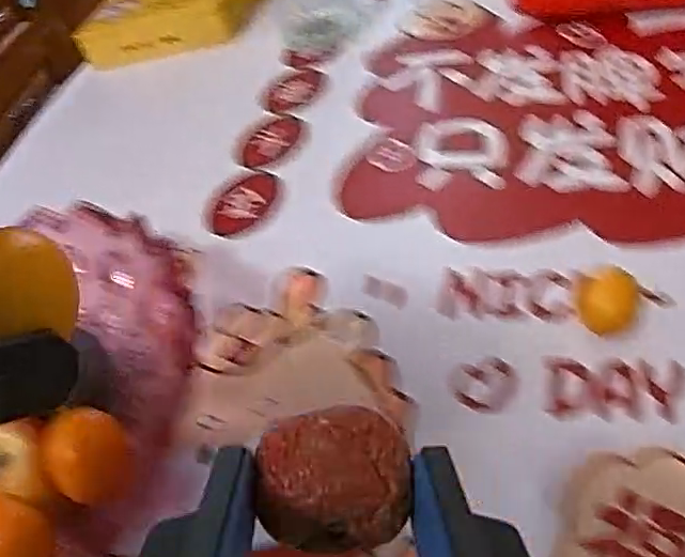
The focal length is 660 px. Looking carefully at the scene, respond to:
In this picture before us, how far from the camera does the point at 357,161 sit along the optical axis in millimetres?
450

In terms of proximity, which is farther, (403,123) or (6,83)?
(6,83)

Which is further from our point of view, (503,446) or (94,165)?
(94,165)

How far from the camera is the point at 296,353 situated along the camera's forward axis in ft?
1.165

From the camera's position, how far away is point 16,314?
0.139 meters

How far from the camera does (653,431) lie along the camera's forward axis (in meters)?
0.276

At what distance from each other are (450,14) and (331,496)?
538 millimetres

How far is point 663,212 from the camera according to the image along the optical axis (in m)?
0.358

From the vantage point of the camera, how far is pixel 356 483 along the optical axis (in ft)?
0.372

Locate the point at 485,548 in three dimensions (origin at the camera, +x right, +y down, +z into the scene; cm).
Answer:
(2.1, 4.0, 9.0)

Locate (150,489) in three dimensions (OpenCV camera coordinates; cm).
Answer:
(-7.7, 8.4, 24.5)

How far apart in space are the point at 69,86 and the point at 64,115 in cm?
6.7

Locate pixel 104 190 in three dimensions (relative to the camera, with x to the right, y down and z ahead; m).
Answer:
(-0.195, -0.072, 0.507)

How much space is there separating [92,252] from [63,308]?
0.242 m

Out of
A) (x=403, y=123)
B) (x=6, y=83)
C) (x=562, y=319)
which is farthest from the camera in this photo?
(x=6, y=83)

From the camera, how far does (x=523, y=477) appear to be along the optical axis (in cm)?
28.0

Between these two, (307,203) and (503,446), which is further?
(307,203)

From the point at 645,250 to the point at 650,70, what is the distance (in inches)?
7.53

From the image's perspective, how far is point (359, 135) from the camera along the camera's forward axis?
46.9 cm

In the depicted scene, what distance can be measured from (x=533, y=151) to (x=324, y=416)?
34.0cm

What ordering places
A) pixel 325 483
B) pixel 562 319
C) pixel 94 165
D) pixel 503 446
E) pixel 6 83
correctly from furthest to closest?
pixel 6 83, pixel 94 165, pixel 562 319, pixel 503 446, pixel 325 483

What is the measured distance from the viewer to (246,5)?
2.108ft

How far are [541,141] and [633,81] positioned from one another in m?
0.104
